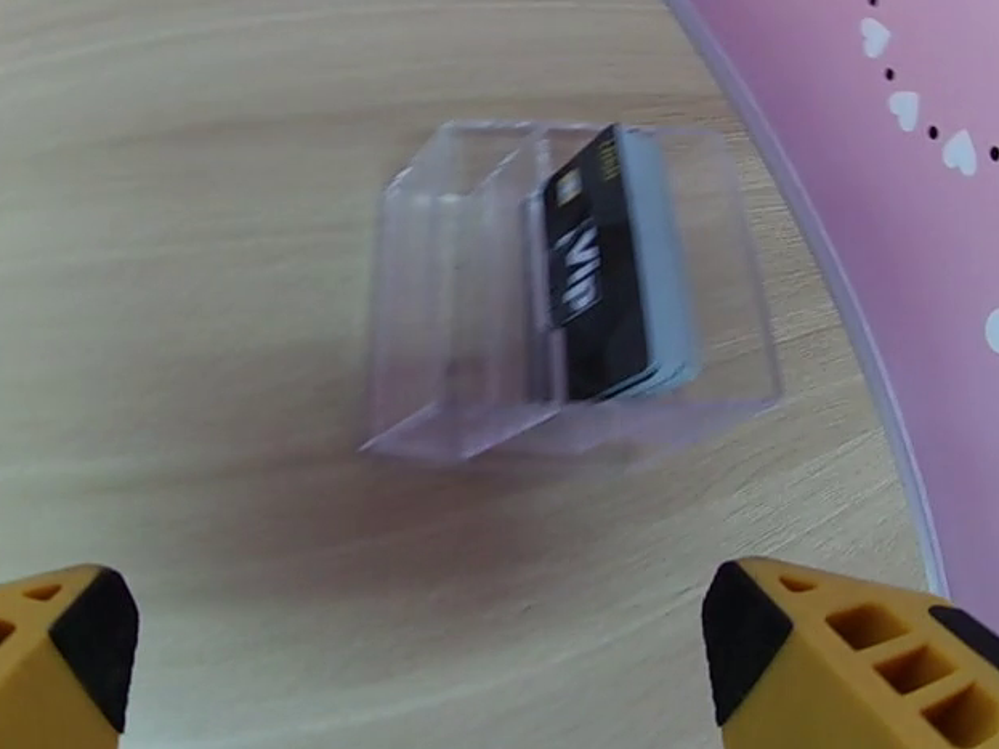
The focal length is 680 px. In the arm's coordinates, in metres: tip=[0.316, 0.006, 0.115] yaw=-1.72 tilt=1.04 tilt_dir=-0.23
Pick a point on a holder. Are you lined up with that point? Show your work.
Holder: pixel (467, 348)
Going straight down, the gripper lands at: (379, 638)
Offset right in the picture ≈ 0.030 m
Offset up in the picture ≈ 0.099 m
Picture right, in the arm's axes = (cos(yaw), sin(yaw)) = (cos(-1.72), sin(-1.72)) = (-0.149, -0.989)
Picture up, in the arm's axes = (-sin(yaw), cos(yaw)) = (0.989, -0.149)
Move = offset right × picture right + offset up × picture up = 0.030 × (-0.149, -0.989) + 0.099 × (0.989, -0.149) = (0.093, -0.044) m
New position = tip + move = (0.316, 0.006) + (0.093, -0.044) = (0.409, -0.038) m
Distance to move = √(0.093² + (-0.044)²) = 0.103 m
Lined up (within 0.02 m)? 0.103 ≥ 0.02, so no
